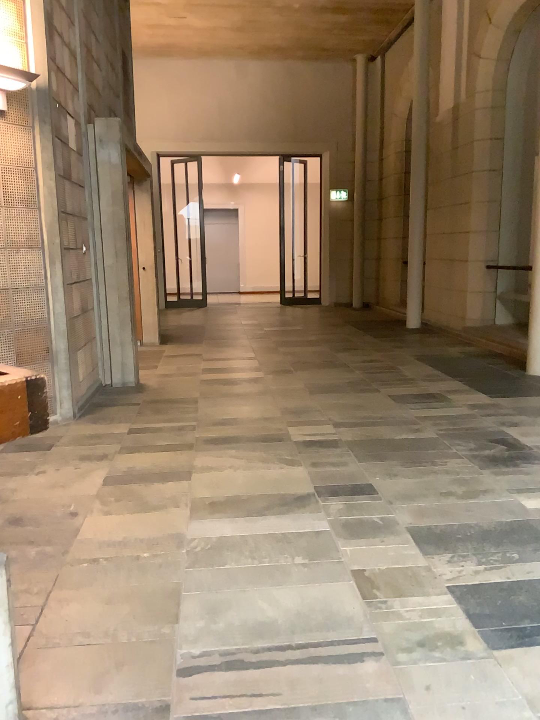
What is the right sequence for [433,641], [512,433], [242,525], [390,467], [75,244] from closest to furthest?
[433,641], [242,525], [390,467], [512,433], [75,244]

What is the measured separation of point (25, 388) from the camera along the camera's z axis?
1140mm

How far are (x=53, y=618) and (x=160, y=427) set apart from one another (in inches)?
82.6

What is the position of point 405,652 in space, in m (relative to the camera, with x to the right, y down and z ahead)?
(0.39, 0.87, 1.73)

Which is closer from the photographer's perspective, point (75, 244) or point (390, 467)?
point (390, 467)

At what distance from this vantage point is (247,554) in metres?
2.31

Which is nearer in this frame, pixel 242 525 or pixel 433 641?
pixel 433 641

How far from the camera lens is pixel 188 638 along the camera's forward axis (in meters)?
1.80

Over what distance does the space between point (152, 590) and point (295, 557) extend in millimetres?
549

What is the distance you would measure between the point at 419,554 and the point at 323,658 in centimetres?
72

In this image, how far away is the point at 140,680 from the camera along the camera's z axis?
1.64 metres

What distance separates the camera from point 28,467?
3.26 m

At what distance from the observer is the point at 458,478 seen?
3025 mm

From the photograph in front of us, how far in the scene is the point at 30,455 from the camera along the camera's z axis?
11.4 ft

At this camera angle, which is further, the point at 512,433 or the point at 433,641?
the point at 512,433

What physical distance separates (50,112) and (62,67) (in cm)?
41

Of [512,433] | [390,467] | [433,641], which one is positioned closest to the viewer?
[433,641]

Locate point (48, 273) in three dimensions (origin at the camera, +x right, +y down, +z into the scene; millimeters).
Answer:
(-1471, -527, 3979)

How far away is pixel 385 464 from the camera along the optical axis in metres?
3.24

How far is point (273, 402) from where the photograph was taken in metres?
4.52

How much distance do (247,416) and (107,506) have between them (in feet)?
5.16

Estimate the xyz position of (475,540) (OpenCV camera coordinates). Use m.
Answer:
(0.82, 0.75, 2.38)

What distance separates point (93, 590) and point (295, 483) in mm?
1198
